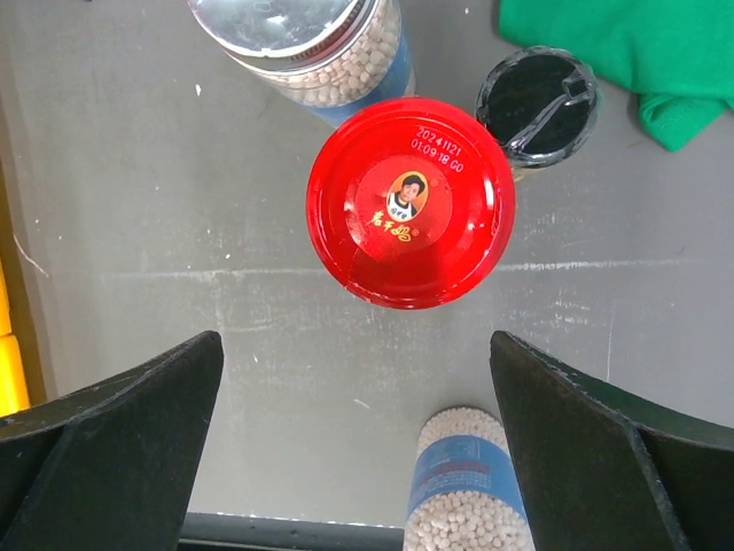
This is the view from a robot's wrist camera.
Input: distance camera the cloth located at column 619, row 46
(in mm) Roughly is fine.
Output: 224 millimetres
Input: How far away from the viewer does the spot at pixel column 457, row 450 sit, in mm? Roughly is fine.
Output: 235 millimetres
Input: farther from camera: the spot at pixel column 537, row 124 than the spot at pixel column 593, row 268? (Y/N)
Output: N
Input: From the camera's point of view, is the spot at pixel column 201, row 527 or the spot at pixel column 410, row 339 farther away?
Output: The spot at pixel column 201, row 527
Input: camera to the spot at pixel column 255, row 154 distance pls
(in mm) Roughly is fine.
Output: 283 millimetres
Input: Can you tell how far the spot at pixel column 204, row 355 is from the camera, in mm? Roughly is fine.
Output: 134 millimetres
